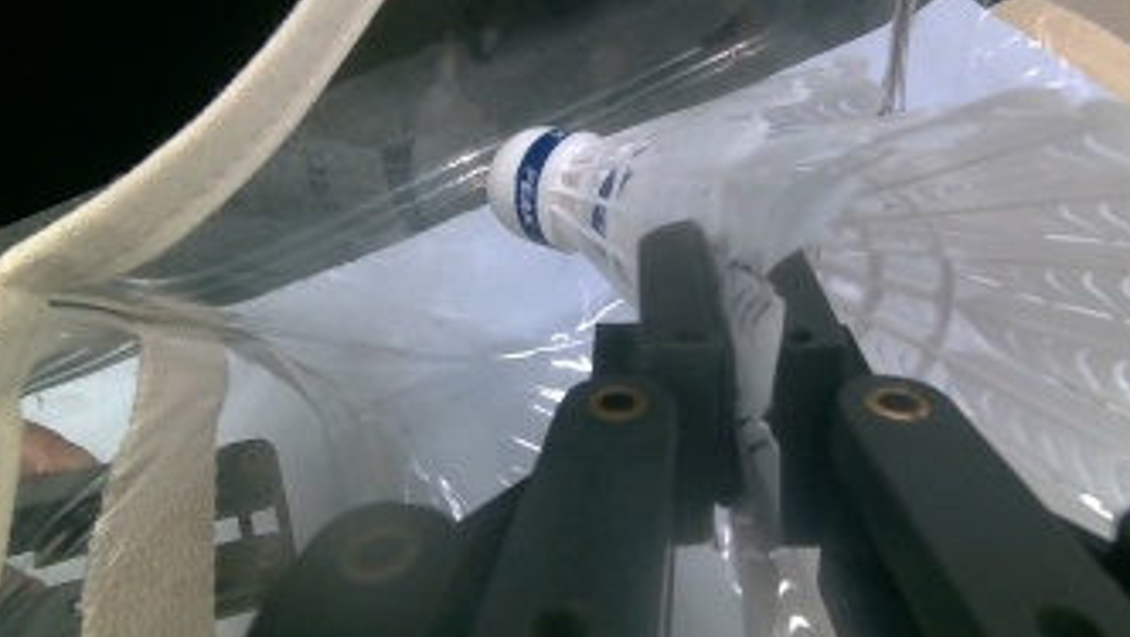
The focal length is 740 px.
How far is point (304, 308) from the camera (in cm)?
32.0
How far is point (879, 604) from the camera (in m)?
0.062
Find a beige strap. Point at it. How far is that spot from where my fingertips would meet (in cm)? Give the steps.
Where the fingertips would meet: pixel (704, 280), depth ≈ 11.2 cm
Beige strap: pixel (148, 604), depth ≈ 12.3 cm
Forward = object depth − fingertip depth = 12.3 − 11.2 = 1.1 cm
Right of the fingertips ≈ -9.3 cm
Down from the fingertips ≈ 5.5 cm
Total distance = √(forward² + right² + down²) = √(1.1² + (-9.3)² + 5.5²) = 10.9 cm
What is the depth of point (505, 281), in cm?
31.8
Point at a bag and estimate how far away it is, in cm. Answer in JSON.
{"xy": [342, 366], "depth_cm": 29.8}
